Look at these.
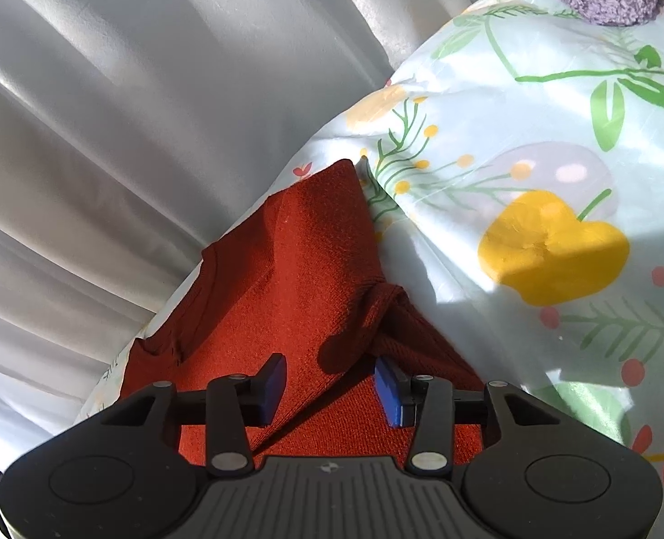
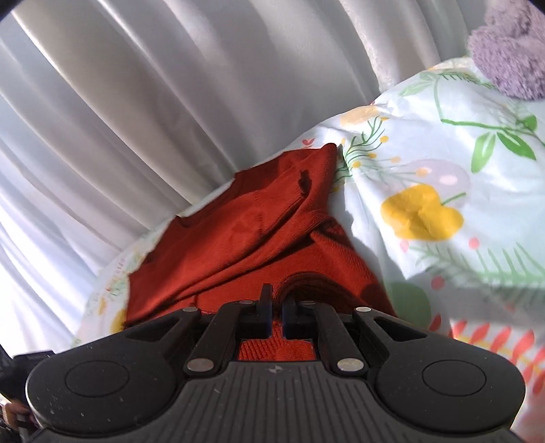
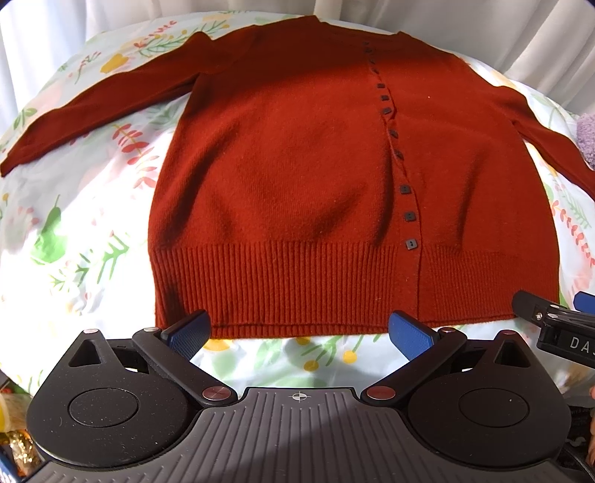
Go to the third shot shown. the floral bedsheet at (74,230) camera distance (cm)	22.5
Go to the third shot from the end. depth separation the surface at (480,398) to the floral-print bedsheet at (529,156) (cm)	8.7
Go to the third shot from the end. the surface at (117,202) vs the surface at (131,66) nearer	surface at (131,66)
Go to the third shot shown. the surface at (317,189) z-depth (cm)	24.2
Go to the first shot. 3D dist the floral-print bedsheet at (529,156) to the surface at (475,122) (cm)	5.8
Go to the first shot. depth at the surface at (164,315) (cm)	40.4
